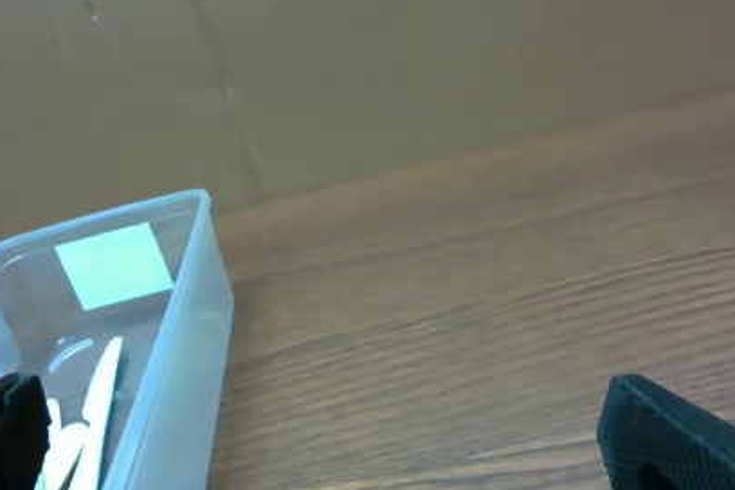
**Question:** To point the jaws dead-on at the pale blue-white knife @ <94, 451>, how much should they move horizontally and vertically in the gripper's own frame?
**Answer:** The gripper should go 14.0 centimeters to the left and 22.8 centimeters down.

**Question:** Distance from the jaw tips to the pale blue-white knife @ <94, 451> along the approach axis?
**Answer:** I'd say 19.3 centimeters.

